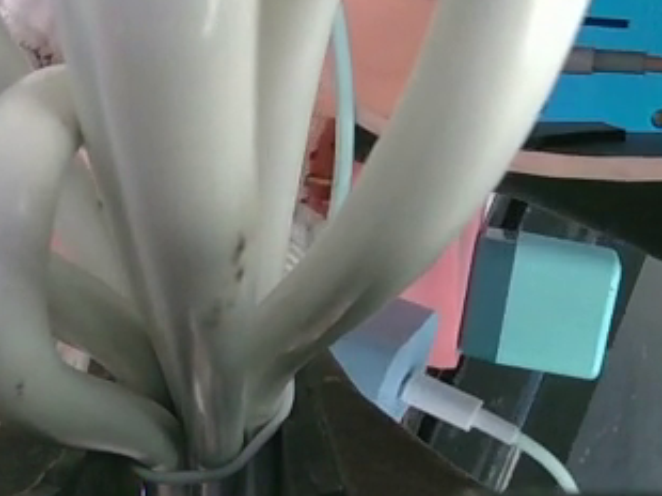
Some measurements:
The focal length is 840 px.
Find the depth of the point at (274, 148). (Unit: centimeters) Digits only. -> 8.8
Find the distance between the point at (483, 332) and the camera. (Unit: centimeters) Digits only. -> 26.8
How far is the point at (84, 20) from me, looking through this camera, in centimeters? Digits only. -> 6.9
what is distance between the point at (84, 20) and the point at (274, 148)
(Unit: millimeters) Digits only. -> 26
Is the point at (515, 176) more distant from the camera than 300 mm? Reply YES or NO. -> NO
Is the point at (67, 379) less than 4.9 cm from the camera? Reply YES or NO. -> NO
